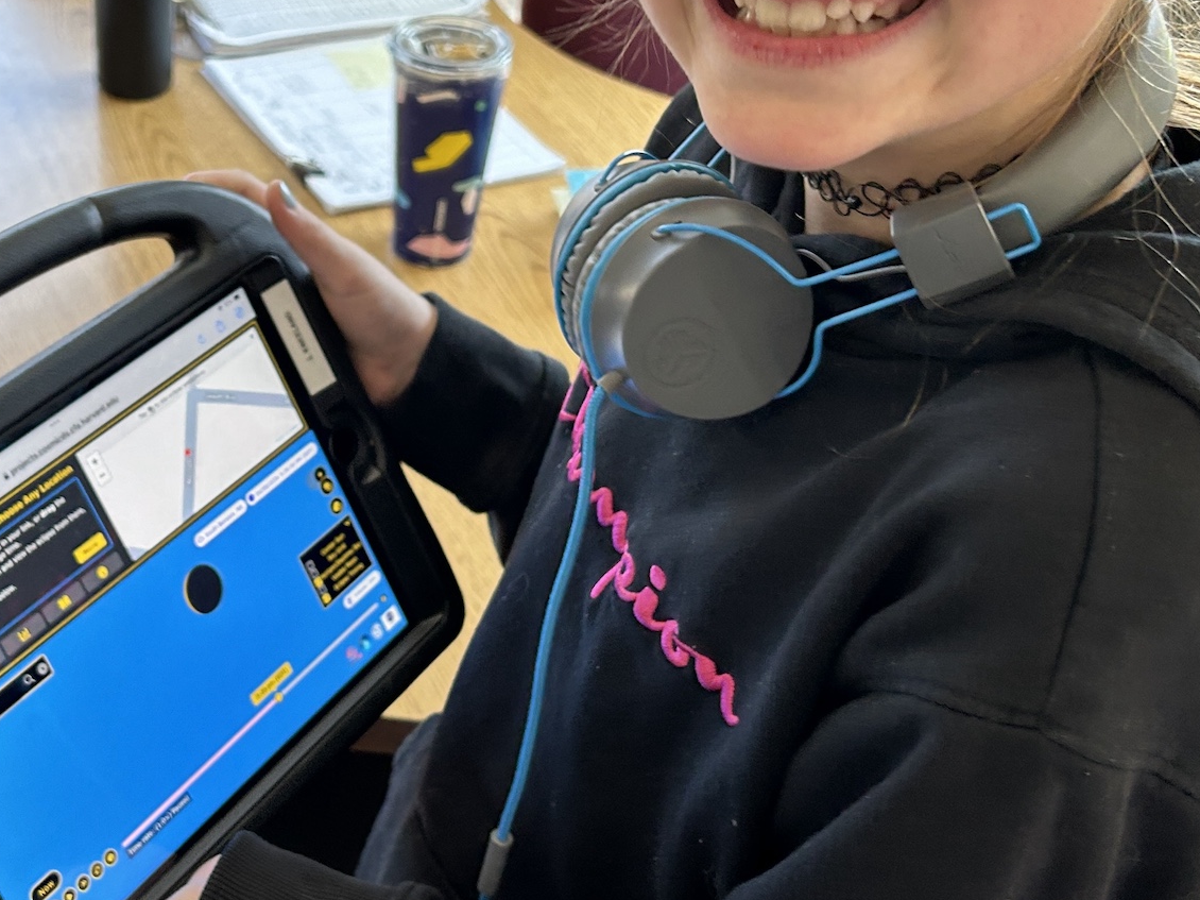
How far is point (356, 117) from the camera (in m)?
1.299
